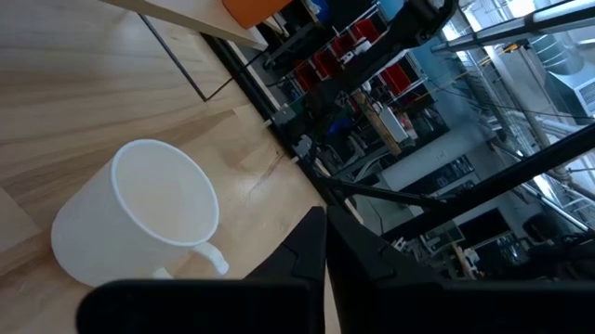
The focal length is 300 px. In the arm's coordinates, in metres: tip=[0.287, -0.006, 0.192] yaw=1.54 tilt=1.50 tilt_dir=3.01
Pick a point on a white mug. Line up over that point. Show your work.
White mug: at (104, 224)
Where the gripper would land: below the image
Error right in the image ≈ -0.040 m
Error up in the image ≈ 0.057 m
Image right, in the arm's axes = (cos(yaw), sin(yaw)) = (cos(1.54), sin(1.54)) = (0.031, 1.000)
Image up, in the arm's axes = (-sin(yaw), cos(yaw)) = (-1.000, 0.031)
Move = error right * image right + error up * image up = -0.040 * (0.031, 1.000) + 0.057 * (-1.000, 0.031) = (-0.058, -0.038) m
Goal = tip + move = (0.287, -0.006) + (-0.058, -0.038) = (0.229, -0.044) m
Length of the move = sqrt((-0.058)^2 + (-0.038)^2) = 0.069 m
Lined up to begin with (within 0.02 m)? 0.069 >= 0.02, so no
